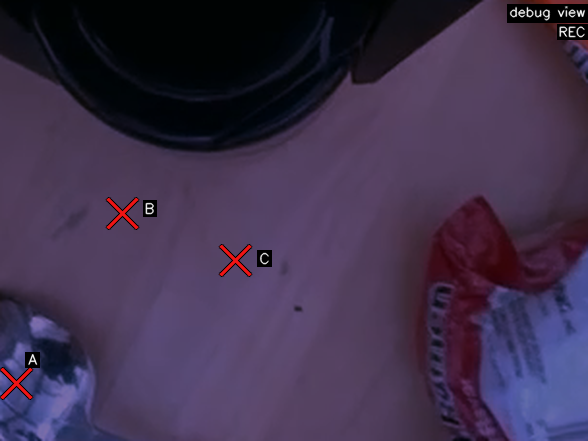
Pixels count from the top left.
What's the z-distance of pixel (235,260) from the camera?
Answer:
17.9 centimeters
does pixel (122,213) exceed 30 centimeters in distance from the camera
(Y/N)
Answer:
N
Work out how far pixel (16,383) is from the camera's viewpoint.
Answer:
16.7 centimeters
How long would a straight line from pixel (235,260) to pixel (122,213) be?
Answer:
3.4 centimeters
